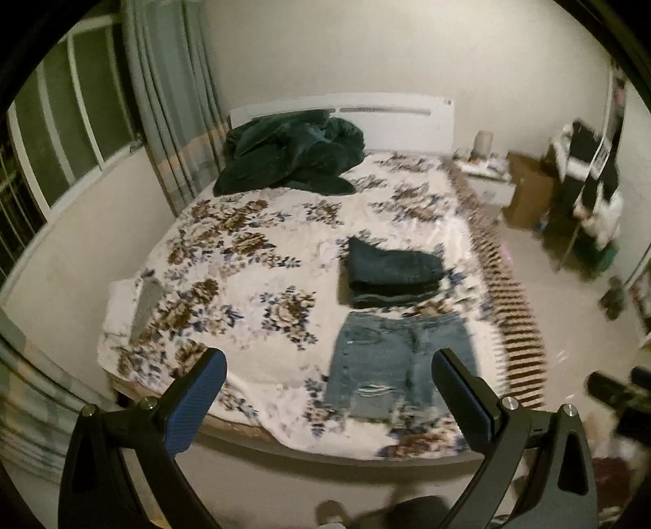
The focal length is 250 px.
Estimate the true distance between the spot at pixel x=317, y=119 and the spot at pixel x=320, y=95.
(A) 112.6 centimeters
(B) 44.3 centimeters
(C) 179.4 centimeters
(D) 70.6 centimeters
(B) 44.3 centimeters
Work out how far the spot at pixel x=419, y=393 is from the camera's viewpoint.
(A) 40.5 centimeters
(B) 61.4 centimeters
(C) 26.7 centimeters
(B) 61.4 centimeters
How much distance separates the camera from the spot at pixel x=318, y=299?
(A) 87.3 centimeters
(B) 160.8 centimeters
(A) 87.3 centimeters
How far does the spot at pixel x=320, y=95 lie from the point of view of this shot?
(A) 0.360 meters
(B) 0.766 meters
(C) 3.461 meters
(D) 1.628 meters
(D) 1.628 meters
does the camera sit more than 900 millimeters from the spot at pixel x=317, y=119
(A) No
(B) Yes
(B) Yes
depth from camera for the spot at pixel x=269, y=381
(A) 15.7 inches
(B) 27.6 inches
(B) 27.6 inches
